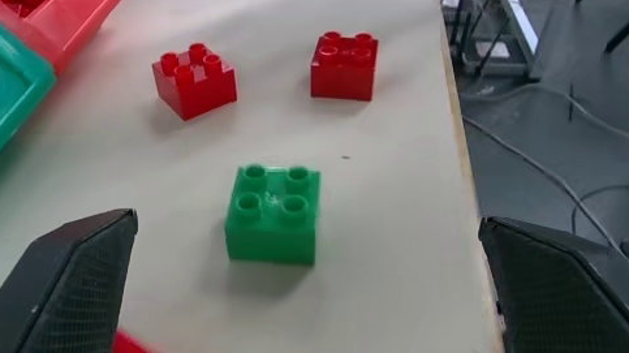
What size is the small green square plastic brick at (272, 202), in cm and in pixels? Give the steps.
True span: about 3.6 cm
Endpoints: (269, 260), (275, 168)
Apparent span = sqrt((275 - 269)^2 + (260 - 168)^2) = 92 px
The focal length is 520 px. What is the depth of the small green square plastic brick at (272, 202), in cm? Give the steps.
Depth = focal length * true span / apparent span = 520 * 3.6 / 92 = 20.3 cm
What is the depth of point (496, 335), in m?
0.161
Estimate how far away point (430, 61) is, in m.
0.282
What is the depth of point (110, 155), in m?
0.239
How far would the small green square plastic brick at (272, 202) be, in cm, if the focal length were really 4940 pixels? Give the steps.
Depth = focal length * true span / apparent span = 4940 * 3.6 / 92 = 193.3 cm
